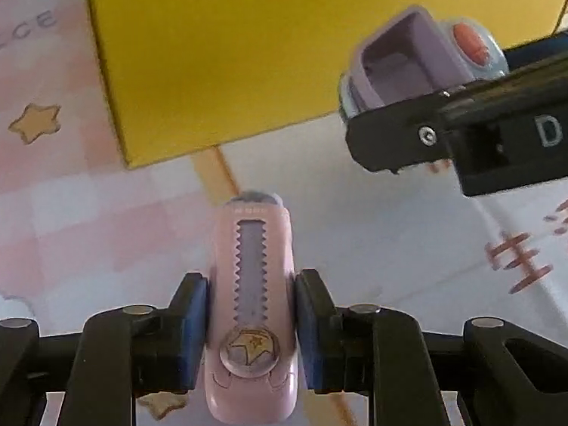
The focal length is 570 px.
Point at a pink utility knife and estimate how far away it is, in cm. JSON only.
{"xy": [252, 334], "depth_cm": 12.3}
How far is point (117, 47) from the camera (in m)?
0.185
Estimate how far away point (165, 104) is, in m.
0.212
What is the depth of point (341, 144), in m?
0.243
